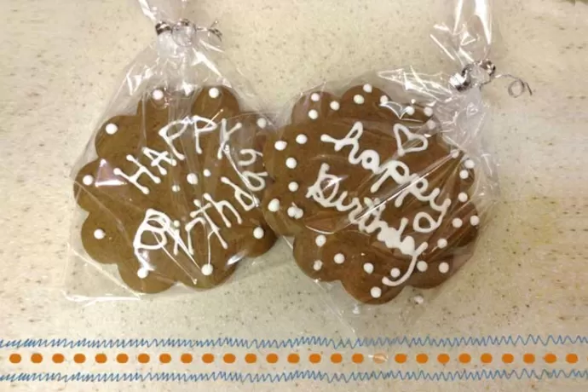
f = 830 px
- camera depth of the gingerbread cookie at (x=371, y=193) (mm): 379
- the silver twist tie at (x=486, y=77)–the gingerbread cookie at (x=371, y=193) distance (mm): 80
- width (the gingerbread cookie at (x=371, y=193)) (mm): 102
